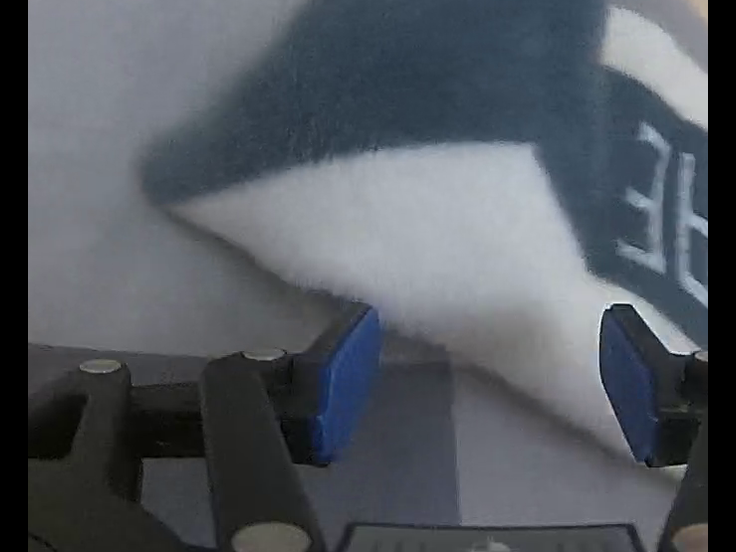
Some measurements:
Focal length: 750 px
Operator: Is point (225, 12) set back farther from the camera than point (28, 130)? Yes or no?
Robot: yes
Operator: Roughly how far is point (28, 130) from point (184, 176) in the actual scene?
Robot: about 50 mm
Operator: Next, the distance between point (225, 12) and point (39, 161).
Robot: about 89 mm
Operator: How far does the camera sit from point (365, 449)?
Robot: about 221 mm
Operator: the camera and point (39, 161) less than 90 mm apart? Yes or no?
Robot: no
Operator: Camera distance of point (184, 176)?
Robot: about 216 mm
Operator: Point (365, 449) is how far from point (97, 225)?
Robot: about 100 mm
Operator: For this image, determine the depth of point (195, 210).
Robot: about 215 mm
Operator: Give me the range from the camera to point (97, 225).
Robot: about 205 mm
